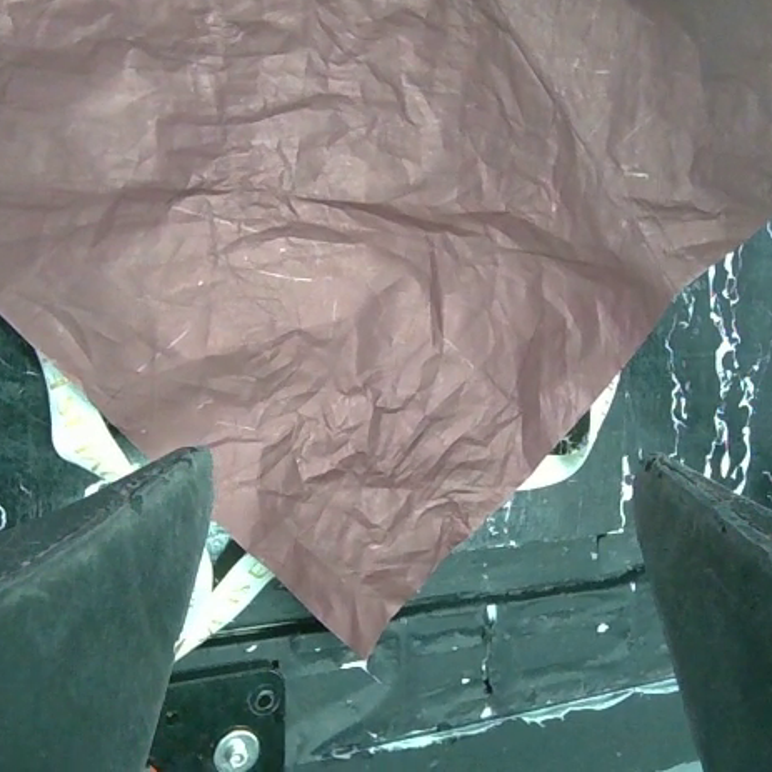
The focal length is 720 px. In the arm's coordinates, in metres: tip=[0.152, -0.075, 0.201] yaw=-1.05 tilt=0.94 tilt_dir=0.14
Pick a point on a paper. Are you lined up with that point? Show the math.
Paper: pixel (337, 204)
Going straight down, the gripper lands at: (238, 410)
Offset right in the picture ≈ 0.048 m
Offset up in the picture ≈ 0.091 m
Picture right, in the arm's axes = (cos(yaw), sin(yaw)) = (cos(-1.05), sin(-1.05)) = (0.498, -0.867)
Picture up, in the arm's axes = (-sin(yaw), cos(yaw)) = (0.867, 0.498)
Move = offset right × picture right + offset up × picture up = 0.048 × (0.498, -0.867) + 0.091 × (0.867, 0.498) = (0.103, 0.004) m
Target = tip + move = (0.152, -0.075) + (0.103, 0.004) = (0.255, -0.071) m
Distance to move = √(0.103² + 0.004²) = 0.103 m
Lined up (within 0.02 m)? 0.103 ≥ 0.02, so no
